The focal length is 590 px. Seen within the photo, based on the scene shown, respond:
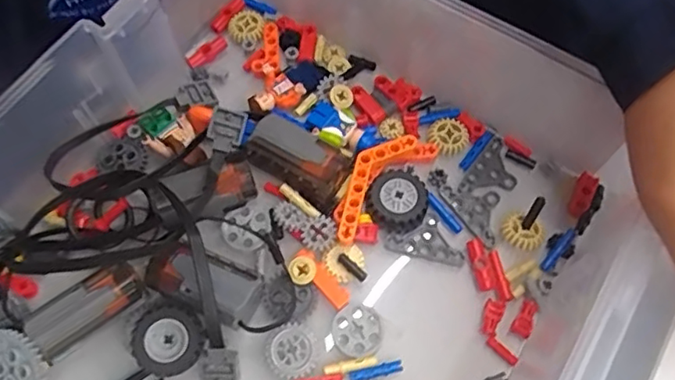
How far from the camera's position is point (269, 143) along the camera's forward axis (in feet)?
0.927

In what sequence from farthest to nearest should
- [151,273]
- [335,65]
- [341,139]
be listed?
[335,65] → [341,139] → [151,273]

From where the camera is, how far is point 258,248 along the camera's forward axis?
0.916 feet

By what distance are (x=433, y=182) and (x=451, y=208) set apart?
1.5 cm

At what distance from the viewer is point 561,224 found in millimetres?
284

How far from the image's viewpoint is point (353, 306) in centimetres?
26.8

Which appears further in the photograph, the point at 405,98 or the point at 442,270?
the point at 405,98

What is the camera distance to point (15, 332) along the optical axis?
0.246 m

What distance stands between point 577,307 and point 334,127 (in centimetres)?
14.1

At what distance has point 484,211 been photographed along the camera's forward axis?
0.287 metres

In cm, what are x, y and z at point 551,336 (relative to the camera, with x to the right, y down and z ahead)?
(9.7, 6.6, 26.6)

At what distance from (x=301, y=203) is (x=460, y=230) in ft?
0.255

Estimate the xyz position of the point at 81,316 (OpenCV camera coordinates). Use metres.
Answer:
(-0.110, 0.054, 0.253)

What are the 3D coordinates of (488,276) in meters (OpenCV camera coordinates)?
(0.070, 0.040, 0.272)

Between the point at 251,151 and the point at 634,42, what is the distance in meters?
0.169

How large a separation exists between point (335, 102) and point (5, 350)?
186 millimetres

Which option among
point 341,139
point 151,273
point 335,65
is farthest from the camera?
point 335,65

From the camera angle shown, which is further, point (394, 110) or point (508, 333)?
point (394, 110)

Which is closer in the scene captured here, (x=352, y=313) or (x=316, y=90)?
(x=352, y=313)

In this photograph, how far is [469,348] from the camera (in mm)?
264

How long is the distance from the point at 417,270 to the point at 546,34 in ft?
0.388

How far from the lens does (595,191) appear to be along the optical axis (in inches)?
11.13

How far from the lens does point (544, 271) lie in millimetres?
272
